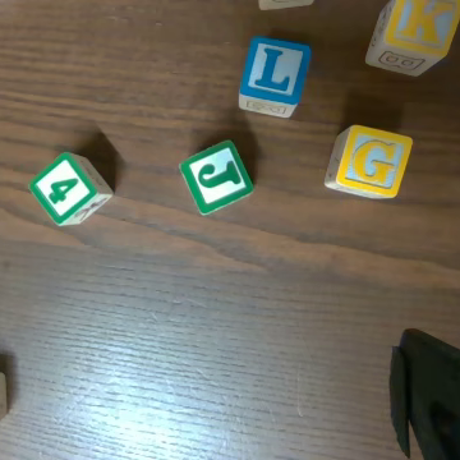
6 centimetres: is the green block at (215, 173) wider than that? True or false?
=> False
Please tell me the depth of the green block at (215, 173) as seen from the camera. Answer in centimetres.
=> 22 centimetres
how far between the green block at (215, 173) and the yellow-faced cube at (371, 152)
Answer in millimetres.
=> 78 millimetres
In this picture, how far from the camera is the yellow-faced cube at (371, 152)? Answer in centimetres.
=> 20 centimetres
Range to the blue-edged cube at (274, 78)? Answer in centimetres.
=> 21 centimetres
